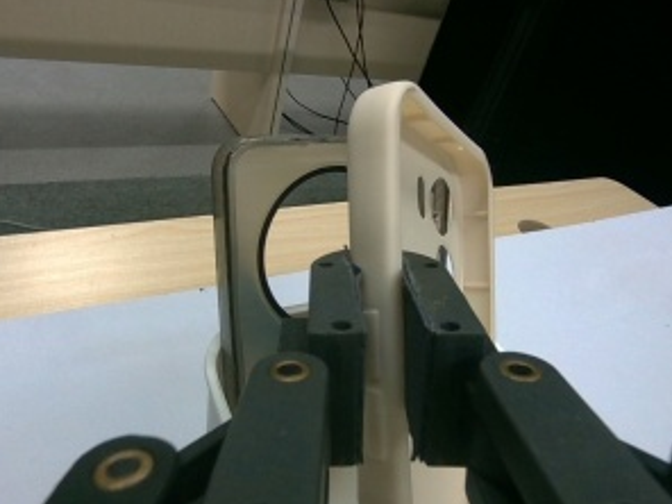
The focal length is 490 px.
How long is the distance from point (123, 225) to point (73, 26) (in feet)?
3.909

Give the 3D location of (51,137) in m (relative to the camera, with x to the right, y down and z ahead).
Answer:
(-0.934, -0.376, 1.607)

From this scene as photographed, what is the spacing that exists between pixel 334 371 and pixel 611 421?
281 millimetres

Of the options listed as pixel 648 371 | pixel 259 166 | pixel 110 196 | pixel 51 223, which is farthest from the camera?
pixel 110 196

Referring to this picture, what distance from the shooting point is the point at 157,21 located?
134.0 cm

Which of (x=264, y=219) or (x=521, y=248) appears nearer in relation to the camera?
(x=264, y=219)

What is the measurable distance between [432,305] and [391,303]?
0.060 feet

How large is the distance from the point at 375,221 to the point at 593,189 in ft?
1.959

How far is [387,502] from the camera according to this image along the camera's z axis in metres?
0.100

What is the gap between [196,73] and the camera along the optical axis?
2183 mm

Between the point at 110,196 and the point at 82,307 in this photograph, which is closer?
the point at 82,307

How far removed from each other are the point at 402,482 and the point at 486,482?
0.035 metres

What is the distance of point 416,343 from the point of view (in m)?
0.088

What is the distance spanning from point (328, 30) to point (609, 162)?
90.4 cm

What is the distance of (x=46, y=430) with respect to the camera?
20.8 cm

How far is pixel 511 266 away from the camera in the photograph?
0.394m

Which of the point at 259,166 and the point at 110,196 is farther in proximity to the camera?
the point at 110,196

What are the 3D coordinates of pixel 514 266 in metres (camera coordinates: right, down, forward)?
(0.143, 0.012, 0.395)

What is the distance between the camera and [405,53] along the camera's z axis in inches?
66.78

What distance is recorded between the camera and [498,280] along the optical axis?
374 millimetres

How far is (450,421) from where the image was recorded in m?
0.081

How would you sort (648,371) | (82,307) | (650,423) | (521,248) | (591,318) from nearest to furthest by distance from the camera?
(82,307)
(650,423)
(648,371)
(591,318)
(521,248)

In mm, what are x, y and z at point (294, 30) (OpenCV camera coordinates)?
(-126, -664, 1484)
